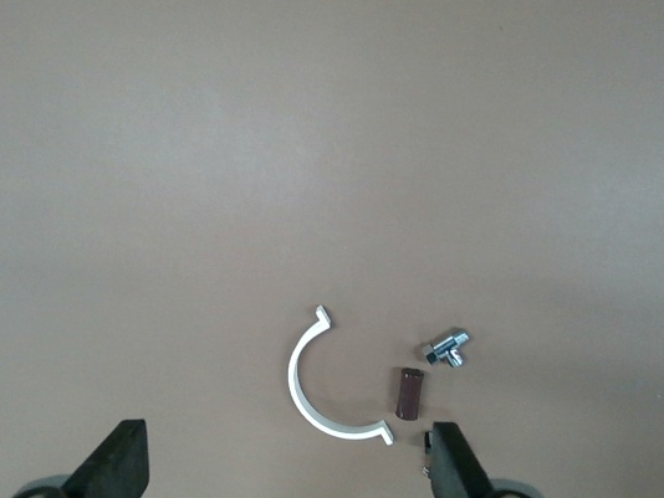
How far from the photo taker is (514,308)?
0.605 metres

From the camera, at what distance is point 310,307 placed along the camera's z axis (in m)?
0.635

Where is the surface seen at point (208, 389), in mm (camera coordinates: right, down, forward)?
(-173, 196, 661)

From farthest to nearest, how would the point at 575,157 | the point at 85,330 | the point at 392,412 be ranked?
the point at 85,330 > the point at 392,412 > the point at 575,157

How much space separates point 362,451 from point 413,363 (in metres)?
0.142

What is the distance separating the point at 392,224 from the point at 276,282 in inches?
6.66

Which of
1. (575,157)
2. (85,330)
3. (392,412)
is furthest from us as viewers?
(85,330)

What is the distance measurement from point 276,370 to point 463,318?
0.839 ft

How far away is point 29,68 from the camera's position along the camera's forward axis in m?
0.653

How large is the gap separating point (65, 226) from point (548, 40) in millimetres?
670

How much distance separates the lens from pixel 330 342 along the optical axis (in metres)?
0.635

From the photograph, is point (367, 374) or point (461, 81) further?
point (367, 374)

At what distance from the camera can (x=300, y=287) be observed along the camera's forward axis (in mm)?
634

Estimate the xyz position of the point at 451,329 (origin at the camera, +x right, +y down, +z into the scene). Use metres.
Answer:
(0.153, 0.104, 0.616)

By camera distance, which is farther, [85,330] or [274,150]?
[85,330]

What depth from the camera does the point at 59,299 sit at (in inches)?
26.62

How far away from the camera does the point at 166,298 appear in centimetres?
65.7

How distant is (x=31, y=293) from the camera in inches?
26.78

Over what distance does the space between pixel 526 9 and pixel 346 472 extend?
0.627 m

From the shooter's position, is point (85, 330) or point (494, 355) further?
point (85, 330)

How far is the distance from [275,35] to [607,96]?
405 mm

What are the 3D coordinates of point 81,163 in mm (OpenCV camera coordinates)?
(-345, -118, 655)

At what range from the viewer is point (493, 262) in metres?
0.604
